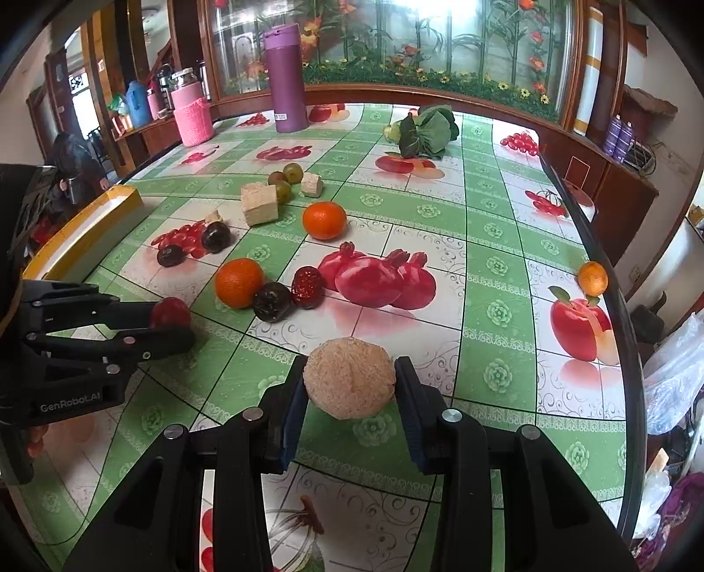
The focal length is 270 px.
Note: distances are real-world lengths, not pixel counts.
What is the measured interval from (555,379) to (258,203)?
0.886ft

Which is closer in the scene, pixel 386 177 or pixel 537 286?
pixel 537 286

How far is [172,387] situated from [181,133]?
567mm

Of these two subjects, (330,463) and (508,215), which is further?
(508,215)

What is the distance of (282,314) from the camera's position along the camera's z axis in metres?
0.177

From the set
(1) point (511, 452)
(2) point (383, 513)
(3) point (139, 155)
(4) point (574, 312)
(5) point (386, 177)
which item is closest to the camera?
(1) point (511, 452)

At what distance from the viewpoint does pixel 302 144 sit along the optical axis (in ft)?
1.248

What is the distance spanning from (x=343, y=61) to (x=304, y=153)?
1057 mm

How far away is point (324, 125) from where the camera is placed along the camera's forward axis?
443 millimetres

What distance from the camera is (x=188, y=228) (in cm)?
24.7

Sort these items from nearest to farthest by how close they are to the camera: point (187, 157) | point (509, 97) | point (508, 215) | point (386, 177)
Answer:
point (508, 215) < point (386, 177) < point (187, 157) < point (509, 97)

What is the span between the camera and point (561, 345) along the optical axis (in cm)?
15.0

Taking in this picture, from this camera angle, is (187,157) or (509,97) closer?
(187,157)

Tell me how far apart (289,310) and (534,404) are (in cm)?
17.2

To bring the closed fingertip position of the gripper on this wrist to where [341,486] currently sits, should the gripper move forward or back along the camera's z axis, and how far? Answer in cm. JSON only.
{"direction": "back", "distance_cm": 2.1}

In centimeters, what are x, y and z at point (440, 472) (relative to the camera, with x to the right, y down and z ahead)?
(2.8, 5.5, 6.6)

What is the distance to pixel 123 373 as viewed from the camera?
0.091m

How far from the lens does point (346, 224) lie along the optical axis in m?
0.214

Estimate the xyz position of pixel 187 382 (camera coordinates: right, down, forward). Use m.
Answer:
(-0.104, 0.057, 0.144)

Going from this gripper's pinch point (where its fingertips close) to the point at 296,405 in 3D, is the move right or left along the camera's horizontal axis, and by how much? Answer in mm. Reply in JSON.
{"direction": "left", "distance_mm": 20}

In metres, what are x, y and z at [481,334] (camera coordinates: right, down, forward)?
(0.087, 0.027, 0.162)

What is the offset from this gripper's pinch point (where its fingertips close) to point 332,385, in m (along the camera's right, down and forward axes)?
(-0.008, -0.002, -0.031)

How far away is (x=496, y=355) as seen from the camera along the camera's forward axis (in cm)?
15.1

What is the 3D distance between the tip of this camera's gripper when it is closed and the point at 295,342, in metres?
0.049

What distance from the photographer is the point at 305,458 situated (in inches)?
4.63

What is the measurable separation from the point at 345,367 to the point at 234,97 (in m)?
1.597

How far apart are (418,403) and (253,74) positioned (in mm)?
1586
